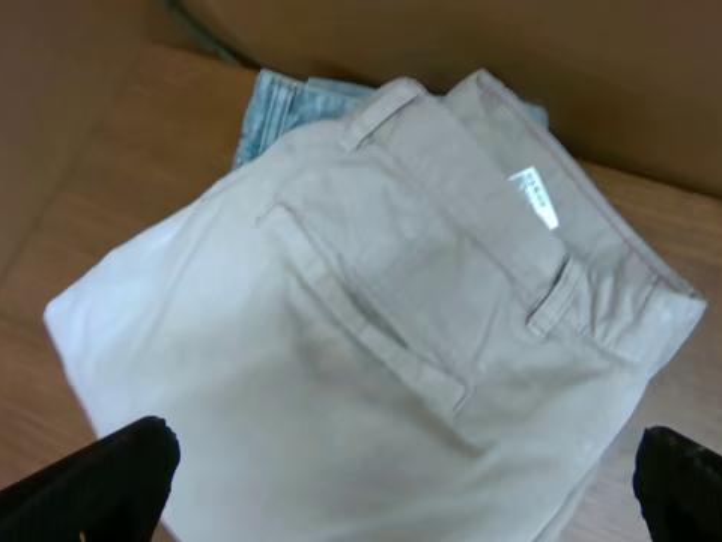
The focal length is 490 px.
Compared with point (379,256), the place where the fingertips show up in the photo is lower.
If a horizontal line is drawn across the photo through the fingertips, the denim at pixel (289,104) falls above it.
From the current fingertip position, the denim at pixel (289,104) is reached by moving 7.2 cm left, 3.3 cm up and 24.4 cm forward.
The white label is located 21.8 cm from the end effector's fingertips.
